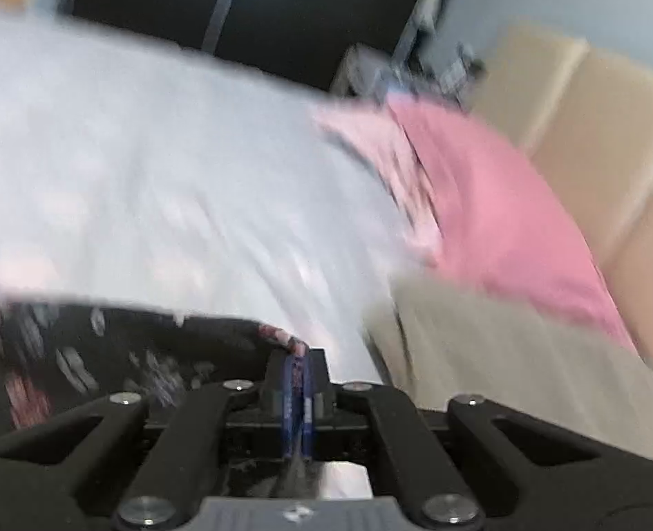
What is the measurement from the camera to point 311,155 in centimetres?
107.3

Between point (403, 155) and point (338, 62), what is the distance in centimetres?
145.1

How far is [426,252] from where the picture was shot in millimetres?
842

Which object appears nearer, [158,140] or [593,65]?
[158,140]

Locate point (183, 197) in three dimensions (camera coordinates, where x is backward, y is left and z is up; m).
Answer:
(-0.716, 0.205, 0.097)

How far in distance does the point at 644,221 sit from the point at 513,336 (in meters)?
0.60

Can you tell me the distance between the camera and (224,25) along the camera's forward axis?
2.16 meters

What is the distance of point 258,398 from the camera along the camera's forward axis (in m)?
0.10

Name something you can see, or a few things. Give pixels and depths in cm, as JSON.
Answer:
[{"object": "pink pillow", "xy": [503, 214], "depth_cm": 82.0}]

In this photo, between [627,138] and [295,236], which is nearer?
[295,236]

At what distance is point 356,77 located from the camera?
1983 millimetres

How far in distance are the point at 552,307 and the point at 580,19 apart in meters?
1.07

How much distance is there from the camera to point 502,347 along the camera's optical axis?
21.43 inches

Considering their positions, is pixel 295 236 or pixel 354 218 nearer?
pixel 295 236

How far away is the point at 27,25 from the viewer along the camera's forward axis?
1.16 m

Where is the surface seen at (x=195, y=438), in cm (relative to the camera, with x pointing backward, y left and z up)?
(-7.6, 2.0, -2.7)

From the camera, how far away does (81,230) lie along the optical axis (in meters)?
0.56
